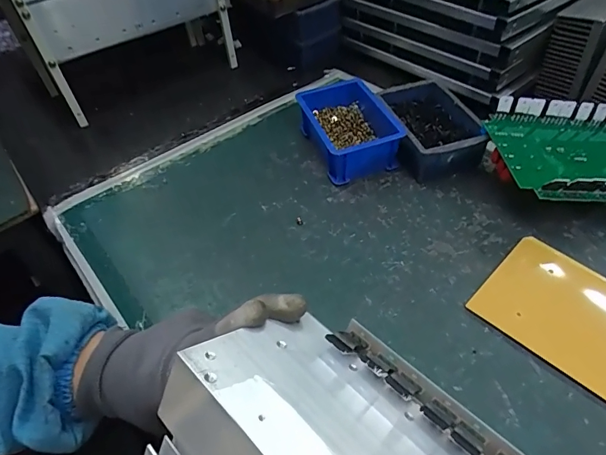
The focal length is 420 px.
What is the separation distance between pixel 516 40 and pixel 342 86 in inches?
9.07

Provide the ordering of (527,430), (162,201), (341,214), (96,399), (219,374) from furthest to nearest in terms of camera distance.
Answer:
1. (162,201)
2. (341,214)
3. (527,430)
4. (96,399)
5. (219,374)

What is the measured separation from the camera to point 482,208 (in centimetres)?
48.5

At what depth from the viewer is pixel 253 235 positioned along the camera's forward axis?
48.5 centimetres

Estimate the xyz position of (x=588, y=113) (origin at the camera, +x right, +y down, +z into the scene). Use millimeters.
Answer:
(349, -139, 512)

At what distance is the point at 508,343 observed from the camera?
37.5 cm

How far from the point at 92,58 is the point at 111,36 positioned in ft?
0.173

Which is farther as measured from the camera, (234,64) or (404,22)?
(234,64)

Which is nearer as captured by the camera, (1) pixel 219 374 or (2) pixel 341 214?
(1) pixel 219 374

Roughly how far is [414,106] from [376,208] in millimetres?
177

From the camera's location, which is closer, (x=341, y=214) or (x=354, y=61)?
(x=341, y=214)

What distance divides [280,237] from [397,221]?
135 millimetres

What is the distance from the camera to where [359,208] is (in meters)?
0.498

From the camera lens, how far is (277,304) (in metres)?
0.261

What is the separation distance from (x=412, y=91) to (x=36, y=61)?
620mm

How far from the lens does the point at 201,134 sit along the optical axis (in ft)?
2.070

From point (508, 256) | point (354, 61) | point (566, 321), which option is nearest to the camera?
point (566, 321)

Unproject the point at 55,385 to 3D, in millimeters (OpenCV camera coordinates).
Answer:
(-172, 109, 291)

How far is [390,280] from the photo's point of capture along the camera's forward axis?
42.9cm

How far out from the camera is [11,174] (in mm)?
616

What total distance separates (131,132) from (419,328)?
1.886 feet

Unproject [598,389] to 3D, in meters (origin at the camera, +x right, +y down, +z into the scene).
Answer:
(0.243, 0.133, 0.345)

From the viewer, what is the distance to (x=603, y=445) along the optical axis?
31.8 centimetres
